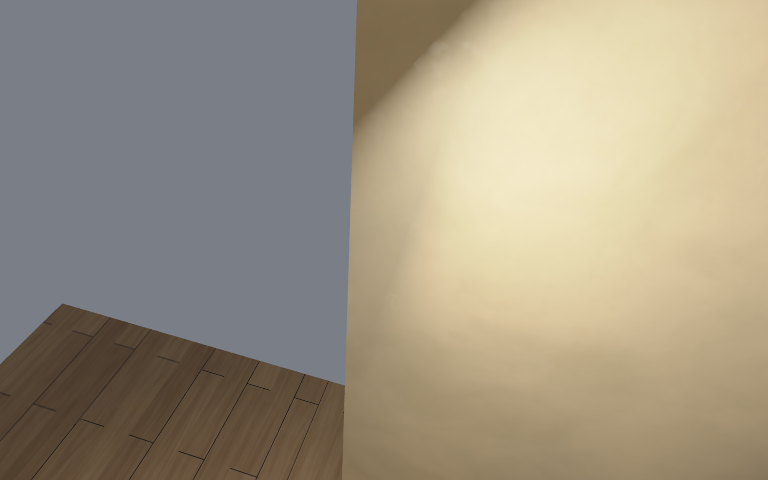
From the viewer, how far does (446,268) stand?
1.310 m

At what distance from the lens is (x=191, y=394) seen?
8.856 feet

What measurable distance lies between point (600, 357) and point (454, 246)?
1.717 ft

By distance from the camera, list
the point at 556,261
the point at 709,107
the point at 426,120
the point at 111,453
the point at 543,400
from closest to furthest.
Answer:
the point at 709,107 < the point at 426,120 < the point at 556,261 < the point at 543,400 < the point at 111,453

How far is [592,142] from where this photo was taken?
98.8cm

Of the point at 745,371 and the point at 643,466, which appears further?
the point at 643,466

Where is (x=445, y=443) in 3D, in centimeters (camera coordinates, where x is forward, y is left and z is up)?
(188.0, -23.0, -76.3)

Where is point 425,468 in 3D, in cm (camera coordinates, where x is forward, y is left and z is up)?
(205.0, -17.0, -93.4)

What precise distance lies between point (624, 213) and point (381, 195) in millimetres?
541

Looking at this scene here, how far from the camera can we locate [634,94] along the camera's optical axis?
35.82 inches

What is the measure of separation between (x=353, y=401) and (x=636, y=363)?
38.83 inches

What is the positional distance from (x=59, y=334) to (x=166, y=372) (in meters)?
0.720

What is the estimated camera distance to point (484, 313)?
1.378 m

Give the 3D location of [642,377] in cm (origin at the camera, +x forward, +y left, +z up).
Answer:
(136.9, -70.6, -37.5)

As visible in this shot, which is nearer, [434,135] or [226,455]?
[434,135]

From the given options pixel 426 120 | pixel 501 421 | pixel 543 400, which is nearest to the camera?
pixel 426 120

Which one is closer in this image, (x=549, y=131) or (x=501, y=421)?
(x=549, y=131)

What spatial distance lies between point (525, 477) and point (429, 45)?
162.4 cm

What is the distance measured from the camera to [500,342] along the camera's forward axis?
1.436 m

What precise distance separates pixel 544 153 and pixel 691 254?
1.312ft

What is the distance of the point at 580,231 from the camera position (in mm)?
1126

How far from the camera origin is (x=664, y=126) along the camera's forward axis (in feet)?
3.055

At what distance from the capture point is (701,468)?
1.554 metres
